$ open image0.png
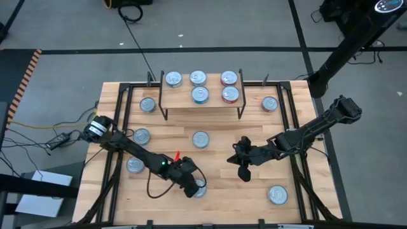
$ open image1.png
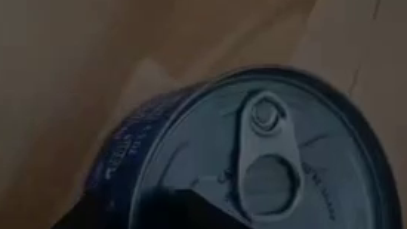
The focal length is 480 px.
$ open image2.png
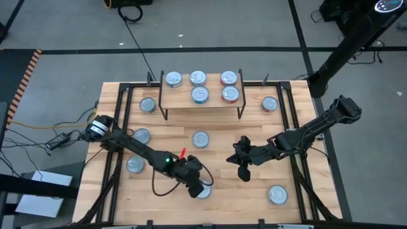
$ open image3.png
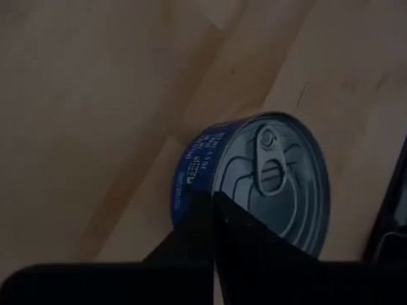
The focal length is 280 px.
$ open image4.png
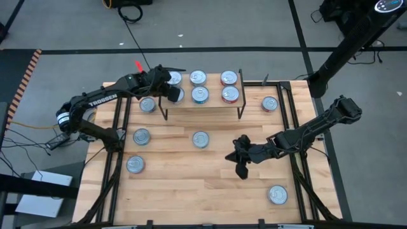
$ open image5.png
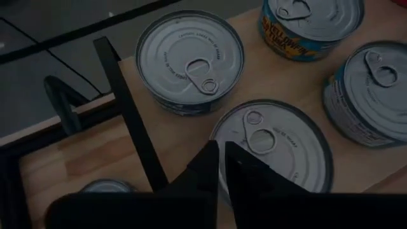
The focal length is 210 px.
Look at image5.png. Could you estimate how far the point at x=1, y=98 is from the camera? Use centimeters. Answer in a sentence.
Relative to the camera, the point at x=1, y=98 sits at a depth of 116.7 centimetres.
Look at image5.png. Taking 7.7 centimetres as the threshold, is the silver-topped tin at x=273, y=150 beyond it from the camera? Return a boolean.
true
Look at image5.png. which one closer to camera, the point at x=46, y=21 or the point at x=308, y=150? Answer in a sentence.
Between the point at x=46, y=21 and the point at x=308, y=150, the one that comes first in depth is the point at x=308, y=150.
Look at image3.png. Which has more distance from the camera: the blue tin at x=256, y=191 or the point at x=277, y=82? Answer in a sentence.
As for the point at x=277, y=82 and the blue tin at x=256, y=191, the farther away is the point at x=277, y=82.
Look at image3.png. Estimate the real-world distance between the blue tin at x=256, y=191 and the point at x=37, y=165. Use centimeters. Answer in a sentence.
A straight line from the blue tin at x=256, y=191 to the point at x=37, y=165 would be 10.9 centimetres long.
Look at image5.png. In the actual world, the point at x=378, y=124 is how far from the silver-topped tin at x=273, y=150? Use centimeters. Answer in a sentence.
The Euclidean distance from the point at x=378, y=124 to the silver-topped tin at x=273, y=150 measures 8.3 centimetres.
